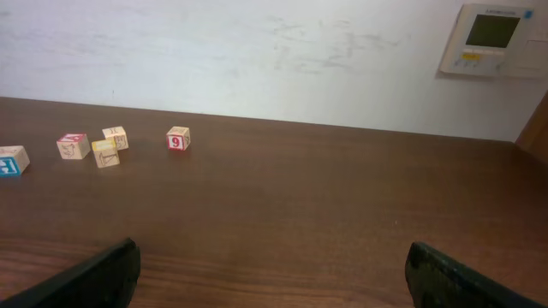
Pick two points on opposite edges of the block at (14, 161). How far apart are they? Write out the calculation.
Physical size ≈ 4.2 cm
Edge pixels: (14, 145), (14, 175)
Size in the image = 175 - 145 = 30 px
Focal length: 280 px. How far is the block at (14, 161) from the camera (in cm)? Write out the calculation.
Depth = focal length × physical size / size in the image = 280 × 4.2 / 30 = 39.2 cm
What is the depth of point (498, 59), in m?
0.55
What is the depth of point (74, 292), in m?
0.07
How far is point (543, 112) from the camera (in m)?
0.59
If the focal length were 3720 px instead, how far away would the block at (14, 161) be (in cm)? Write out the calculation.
Depth = focal length × physical size / size in the image = 3720 × 4.2 / 30 = 520.8 cm
